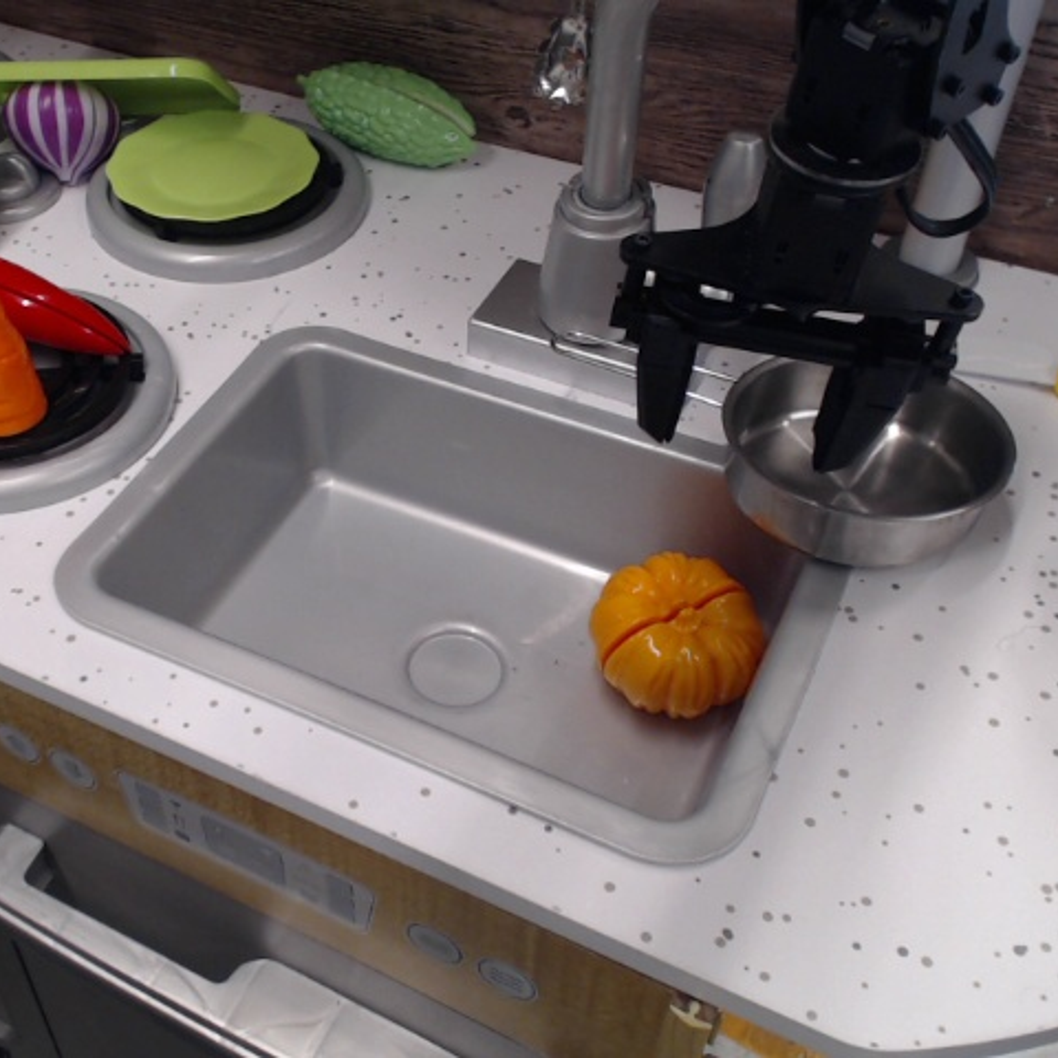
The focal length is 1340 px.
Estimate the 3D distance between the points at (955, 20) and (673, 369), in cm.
12.9
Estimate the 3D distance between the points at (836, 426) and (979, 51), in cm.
12.5
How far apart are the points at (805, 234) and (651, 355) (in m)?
0.059
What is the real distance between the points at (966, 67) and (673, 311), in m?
0.103
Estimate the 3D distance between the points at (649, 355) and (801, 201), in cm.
6.7
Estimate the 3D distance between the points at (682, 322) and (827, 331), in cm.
4.5
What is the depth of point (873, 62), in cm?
33.0
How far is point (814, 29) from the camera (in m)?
0.338
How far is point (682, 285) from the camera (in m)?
0.404
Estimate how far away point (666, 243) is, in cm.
40.0
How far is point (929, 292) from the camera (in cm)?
38.9
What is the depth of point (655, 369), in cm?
41.3
